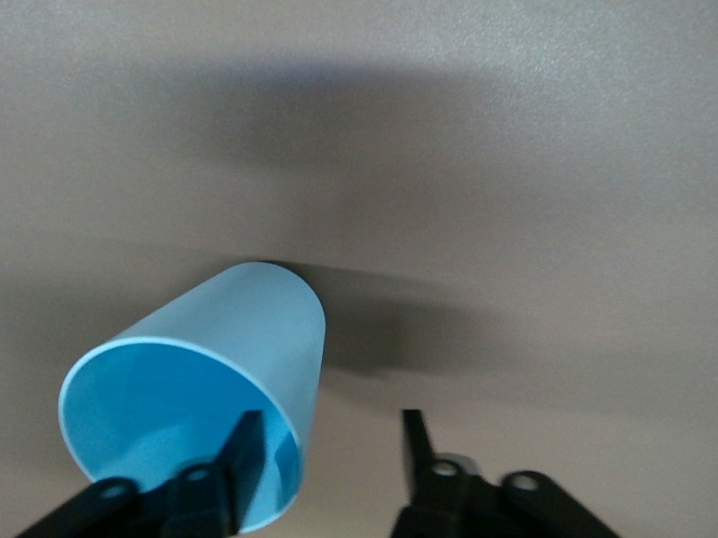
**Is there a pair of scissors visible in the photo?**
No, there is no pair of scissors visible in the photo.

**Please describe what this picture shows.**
The picture shows a light blue cup on a plain greyish-beige surface, with two black gripper fingers at the bottom edge and one of them reaching into the mouth of the cup.

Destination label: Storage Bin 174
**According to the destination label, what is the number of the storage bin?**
Storage Bin 174

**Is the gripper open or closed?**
The gripper is open.

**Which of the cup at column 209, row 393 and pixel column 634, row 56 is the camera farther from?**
The cup at column 209, row 393

